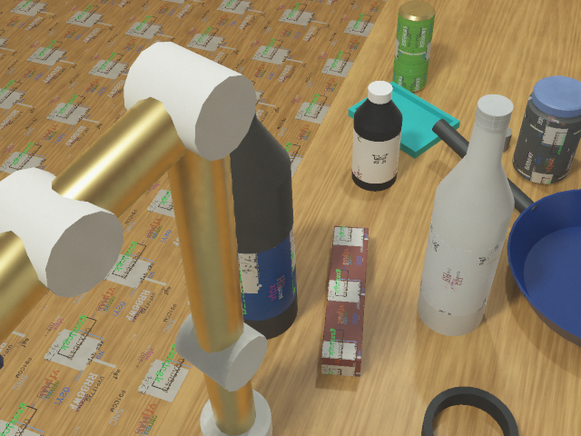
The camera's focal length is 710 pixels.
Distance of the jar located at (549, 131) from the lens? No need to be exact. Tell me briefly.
The depth of the jar located at (549, 131) is 89 centimeters.

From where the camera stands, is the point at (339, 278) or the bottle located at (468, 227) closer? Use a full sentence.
Between the bottle located at (468, 227) and the point at (339, 278), the nearer to the camera turns out to be the bottle located at (468, 227).

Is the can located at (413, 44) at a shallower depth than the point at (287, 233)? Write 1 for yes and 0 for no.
0

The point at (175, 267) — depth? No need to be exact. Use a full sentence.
In camera coordinates, the point at (175, 267) has a depth of 168 centimeters.

